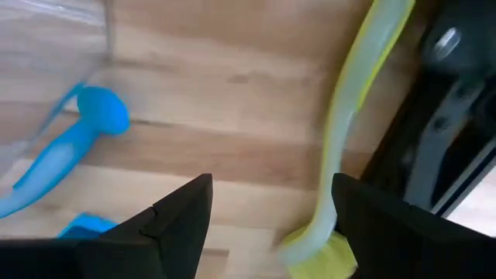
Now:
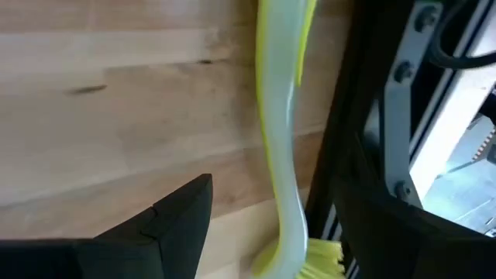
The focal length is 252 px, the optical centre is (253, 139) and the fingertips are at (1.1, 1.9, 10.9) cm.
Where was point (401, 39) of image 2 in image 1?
[441, 100]
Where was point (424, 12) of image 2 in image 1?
[464, 86]
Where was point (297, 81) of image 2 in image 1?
[358, 105]
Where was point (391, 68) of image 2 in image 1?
[430, 120]
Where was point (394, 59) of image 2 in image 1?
[434, 113]
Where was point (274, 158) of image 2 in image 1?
[329, 155]
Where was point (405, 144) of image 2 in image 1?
[430, 181]
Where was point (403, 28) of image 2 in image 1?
[445, 93]
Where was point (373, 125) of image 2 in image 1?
[407, 159]
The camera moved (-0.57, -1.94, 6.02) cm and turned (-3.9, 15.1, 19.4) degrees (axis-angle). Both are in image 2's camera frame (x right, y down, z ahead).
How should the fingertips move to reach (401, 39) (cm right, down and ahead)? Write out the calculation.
In image 1: (441, 100)
Lens distortion: small
Corrected for the turn = (441, 100) rotated by (3.9, -15.1, -19.4) degrees = (334, 45)
Shift in x = 334 - 401 = -67 px
Pixels from centre = 334 - 253 = 81 px
Depth = (focal length · move right - pixels from centre · move ahead) / shift = (252 · (-0.57) - 81 · 6.02) / (-67) = (-143.64 - 487.62) / (-67) = -631.26 / (-67) = 9.4 cm
Right of the camera = (x - centre x) · depth / focal length = (401 - 253) · 9.4 / 252 = 5.5 cm
Down from the camera = (y - centre y) · depth / focal length = (39 - 139) · 9.4 / 252 = -3.7 cm
Offset = (right, down, depth) - fingertips = (5.5, -3.7, 9.4) - (1.1, 1.9, 10.9) = (4.4, -5.6, -1.5) cm
Between the fingers? no
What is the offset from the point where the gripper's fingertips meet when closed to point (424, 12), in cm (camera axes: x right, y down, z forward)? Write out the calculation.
In image 1: (464, 86)
Lens distortion: small
Corrected for the turn = (464, 86) rotated by (3.9, -15.1, -19.4) degrees = (347, 28)
Shift in x = 347 - 424 = -77 px
Pixels from centre = 347 - 253 = 94 px
Depth = (focal length · move right - pixels from centre · move ahead) / shift = (252 · (-0.57) - 94 · 6.02) / (-77) = (-143.64 - 565.88) / (-77) = -709.52 / (-77) = 9.2 cm
Right of the camera ≈ 6.4 cm
Down from the camera ≈ -4.7 cm
Offset = (right, down, depth) - fingertips = (6.4, -4.7, 9.2) - (1.1, 1.9, 10.9) = (5.3, -6.6, -1.7) cm
Between the fingers? no
